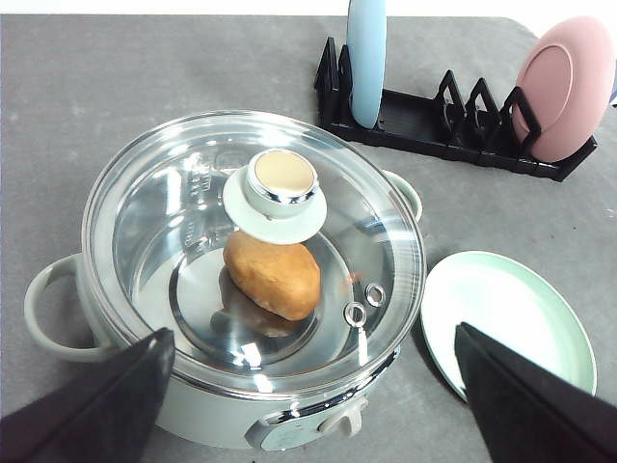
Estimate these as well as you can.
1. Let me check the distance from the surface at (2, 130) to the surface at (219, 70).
Roughly 0.29 m
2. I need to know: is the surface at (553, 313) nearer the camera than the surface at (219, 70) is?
Yes
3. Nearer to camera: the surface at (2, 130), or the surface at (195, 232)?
The surface at (195, 232)
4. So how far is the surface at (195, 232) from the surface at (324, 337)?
Roughly 0.15 m
